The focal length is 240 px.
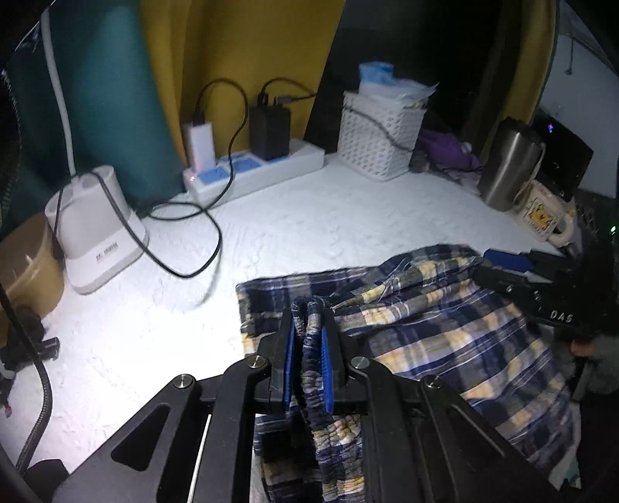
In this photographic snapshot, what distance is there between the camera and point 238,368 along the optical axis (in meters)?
0.07

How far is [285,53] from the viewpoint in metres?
0.21

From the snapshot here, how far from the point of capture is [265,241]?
0.731ft

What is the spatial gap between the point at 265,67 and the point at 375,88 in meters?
0.14

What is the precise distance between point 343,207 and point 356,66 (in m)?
0.20

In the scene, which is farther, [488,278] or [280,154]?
[280,154]

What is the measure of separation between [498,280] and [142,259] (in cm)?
32.6

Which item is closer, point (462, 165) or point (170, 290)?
point (170, 290)

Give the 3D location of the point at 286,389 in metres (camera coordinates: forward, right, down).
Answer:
(0.070, -0.007, 0.044)

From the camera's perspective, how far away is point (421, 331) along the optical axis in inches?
4.99

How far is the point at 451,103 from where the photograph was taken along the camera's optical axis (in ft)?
1.63

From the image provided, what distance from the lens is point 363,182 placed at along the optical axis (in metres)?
0.32

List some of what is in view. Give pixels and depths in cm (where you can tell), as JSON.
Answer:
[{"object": "white textured cover", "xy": [310, 232], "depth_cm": 23.8}, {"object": "looping black cable", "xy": [194, 240]}, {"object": "power strip", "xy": [255, 166], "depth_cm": 26.9}, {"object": "mug", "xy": [546, 217]}]

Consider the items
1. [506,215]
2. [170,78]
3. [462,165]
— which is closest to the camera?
[170,78]

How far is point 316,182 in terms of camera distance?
0.31 metres

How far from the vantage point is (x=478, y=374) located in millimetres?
111

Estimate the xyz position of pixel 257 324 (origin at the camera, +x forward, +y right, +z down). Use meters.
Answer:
(0.150, -0.033, 0.045)

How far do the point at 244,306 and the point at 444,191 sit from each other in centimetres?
35.3
